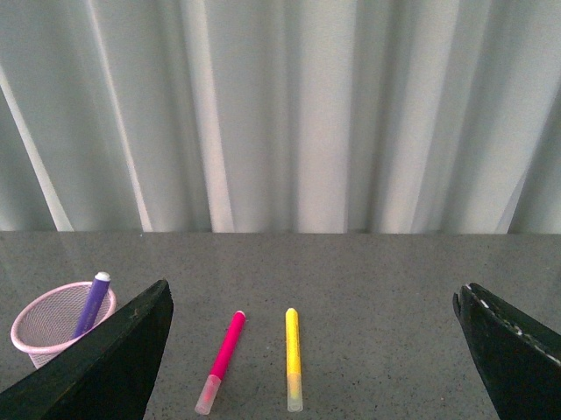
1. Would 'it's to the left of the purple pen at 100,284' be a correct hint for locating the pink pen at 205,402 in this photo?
no
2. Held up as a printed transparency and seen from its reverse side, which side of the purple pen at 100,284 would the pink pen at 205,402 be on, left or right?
left
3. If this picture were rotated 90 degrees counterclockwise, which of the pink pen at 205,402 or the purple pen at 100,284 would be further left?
the purple pen
